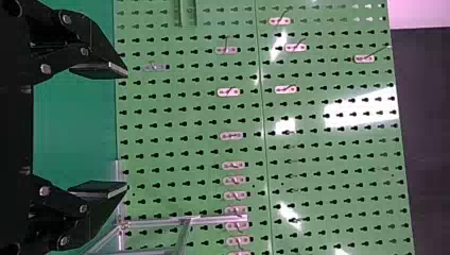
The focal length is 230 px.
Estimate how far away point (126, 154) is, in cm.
75.8
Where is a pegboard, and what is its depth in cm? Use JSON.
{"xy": [304, 103], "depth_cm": 80.4}
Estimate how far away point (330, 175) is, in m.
0.793
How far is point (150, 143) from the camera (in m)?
0.765
